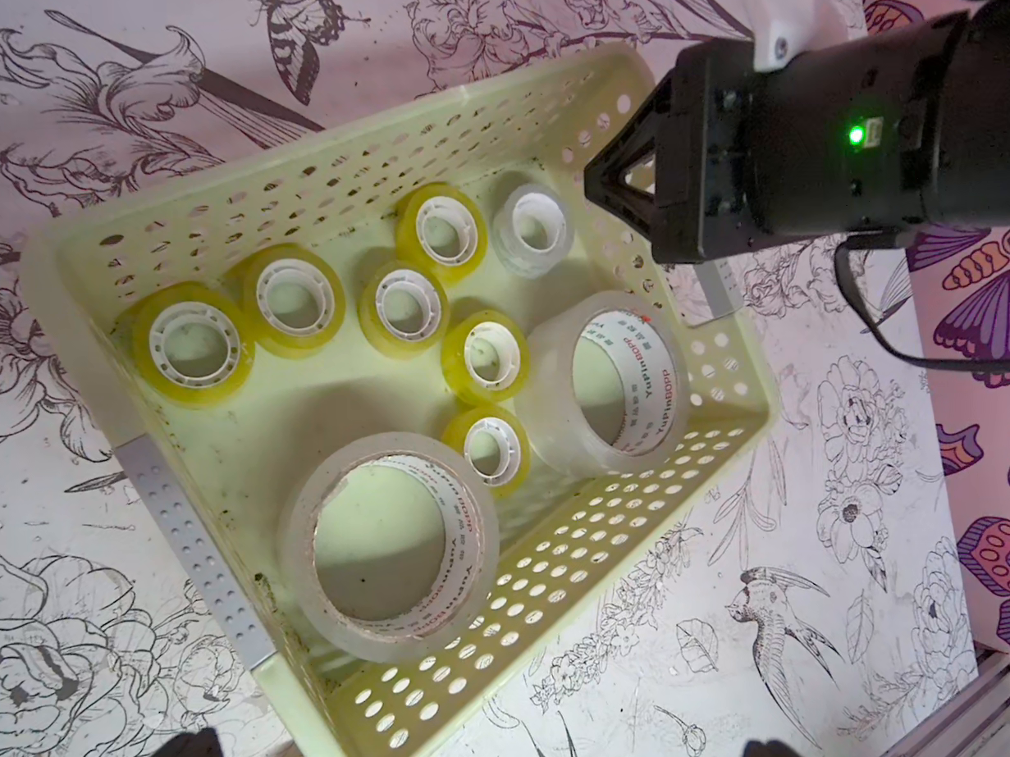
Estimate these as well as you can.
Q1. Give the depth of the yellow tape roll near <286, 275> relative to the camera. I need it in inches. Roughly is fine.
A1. 11 inches

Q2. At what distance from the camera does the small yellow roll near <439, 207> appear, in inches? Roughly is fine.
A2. 12 inches

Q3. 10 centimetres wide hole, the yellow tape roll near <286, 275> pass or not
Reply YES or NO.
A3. YES

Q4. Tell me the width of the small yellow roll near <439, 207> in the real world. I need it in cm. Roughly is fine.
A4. 5 centimetres

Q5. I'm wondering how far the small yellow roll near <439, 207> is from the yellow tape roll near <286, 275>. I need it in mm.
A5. 90 millimetres

